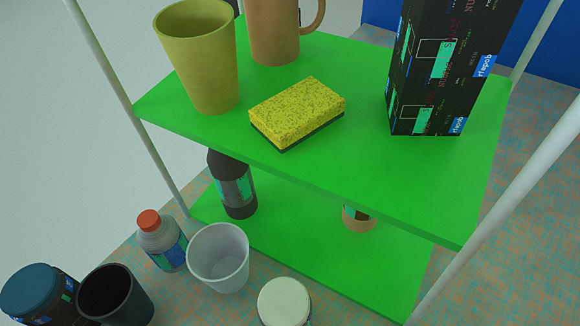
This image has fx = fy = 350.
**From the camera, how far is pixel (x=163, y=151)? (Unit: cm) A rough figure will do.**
~200 cm

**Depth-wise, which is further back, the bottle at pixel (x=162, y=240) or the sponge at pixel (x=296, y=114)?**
the bottle

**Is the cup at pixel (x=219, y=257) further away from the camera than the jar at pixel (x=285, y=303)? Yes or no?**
yes

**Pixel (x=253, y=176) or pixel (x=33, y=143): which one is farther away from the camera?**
pixel (x=33, y=143)

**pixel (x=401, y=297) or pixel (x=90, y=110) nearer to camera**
pixel (x=401, y=297)

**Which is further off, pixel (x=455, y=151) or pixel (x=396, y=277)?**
pixel (x=396, y=277)

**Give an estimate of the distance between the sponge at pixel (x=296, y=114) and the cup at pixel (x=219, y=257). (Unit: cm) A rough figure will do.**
~31 cm

